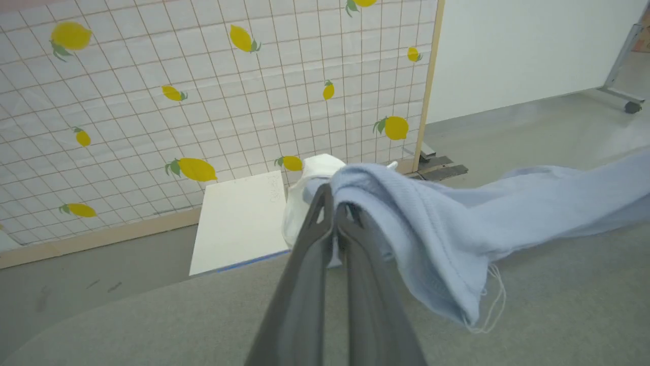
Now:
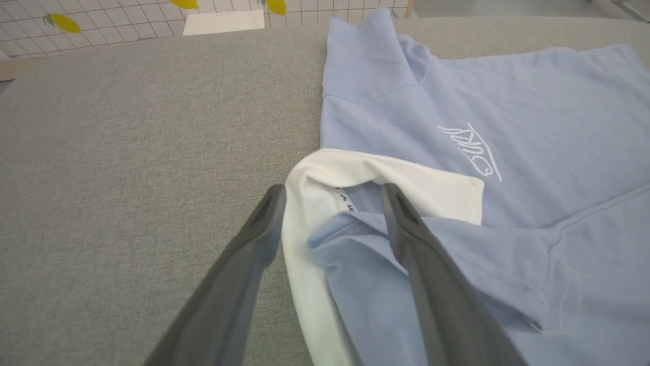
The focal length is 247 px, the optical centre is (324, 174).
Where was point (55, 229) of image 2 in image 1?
out of view
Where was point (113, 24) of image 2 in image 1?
[130, 204]
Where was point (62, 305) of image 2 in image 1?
out of view
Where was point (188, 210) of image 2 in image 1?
out of view
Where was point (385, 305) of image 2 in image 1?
out of view
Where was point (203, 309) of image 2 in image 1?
on the gripper
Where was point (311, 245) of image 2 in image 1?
out of view
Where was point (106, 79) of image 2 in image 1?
out of view
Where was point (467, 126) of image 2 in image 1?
out of view
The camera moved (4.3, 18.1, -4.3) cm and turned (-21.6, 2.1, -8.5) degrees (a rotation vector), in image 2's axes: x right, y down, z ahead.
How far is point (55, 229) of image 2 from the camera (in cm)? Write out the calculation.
In image 1: out of view, so can't triangulate
Depth by eye ≈ 17.0 cm
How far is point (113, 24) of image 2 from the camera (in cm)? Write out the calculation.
In image 1: (130, 204)
Lens distortion: too large to triangulate
Depth by eye ≈ 67.4 cm
